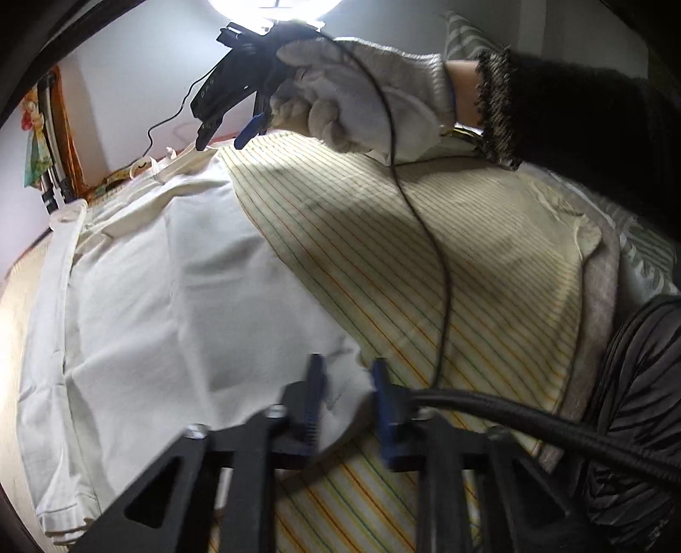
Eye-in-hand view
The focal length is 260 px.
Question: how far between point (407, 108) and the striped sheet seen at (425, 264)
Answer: 12.4 centimeters.

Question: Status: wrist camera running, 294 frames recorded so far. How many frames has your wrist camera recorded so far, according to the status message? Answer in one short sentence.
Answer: The wrist camera has recorded 294 frames so far.

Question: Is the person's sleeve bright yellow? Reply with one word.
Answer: No

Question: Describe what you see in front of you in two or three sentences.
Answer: A white garment or piece of cloth is spread over a yellowish striped fabric, with black gripper jaws at the bottom of the view. Further back, a person in a dark sleeve and a pale glove holds a black gripper-like tool with a cable near the edge of the cloth. A bright light shines from above.

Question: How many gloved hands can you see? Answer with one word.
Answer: One

